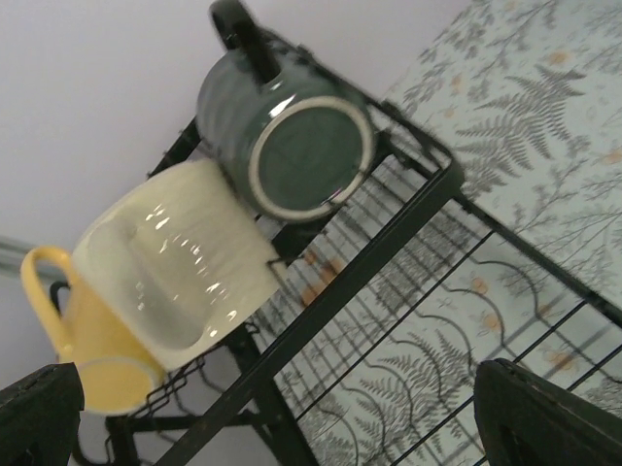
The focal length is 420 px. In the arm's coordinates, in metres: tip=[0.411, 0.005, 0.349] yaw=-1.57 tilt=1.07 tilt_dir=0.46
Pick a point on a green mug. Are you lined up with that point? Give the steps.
Green mug: pixel (284, 121)
Going straight down, the gripper lands at: (552, 422)
Error right in the picture ≈ -0.035 m
Error up in the picture ≈ 0.131 m
Picture right, in the arm's axes = (cos(yaw), sin(yaw)) = (cos(-1.57), sin(-1.57)) = (0.001, -1.000)
Picture up, in the arm's axes = (-sin(yaw), cos(yaw)) = (1.000, 0.001)
Move = error right · picture right + error up · picture up = -0.035 · (0.001, -1.000) + 0.131 · (1.000, 0.001) = (0.131, 0.035) m
Goal = tip + move = (0.411, 0.005) + (0.131, 0.035) = (0.542, 0.040) m
Length of the move = √(0.131² + 0.035²) = 0.136 m
Lined up (within 0.02 m)? 0.136 ≥ 0.02, so no
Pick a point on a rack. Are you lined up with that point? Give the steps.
Rack: pixel (387, 251)
Going straight down, the gripper lands at: (552, 422)
Error right in the picture ≈ -0.011 m
Error up in the picture ≈ 0.069 m
Picture right, in the arm's axes = (cos(yaw), sin(yaw)) = (cos(-1.57), sin(-1.57)) = (0.001, -1.000)
Picture up, in the arm's axes = (-sin(yaw), cos(yaw)) = (1.000, 0.001)
Move = error right · picture right + error up · picture up = -0.011 · (0.001, -1.000) + 0.069 · (1.000, 0.001) = (0.069, 0.011) m
Goal = tip + move = (0.411, 0.005) + (0.069, 0.011) = (0.480, 0.016) m
Length of the move = √(0.069² + 0.011²) = 0.070 m
Lined up (within 0.02 m)? 0.070 ≥ 0.02, so no
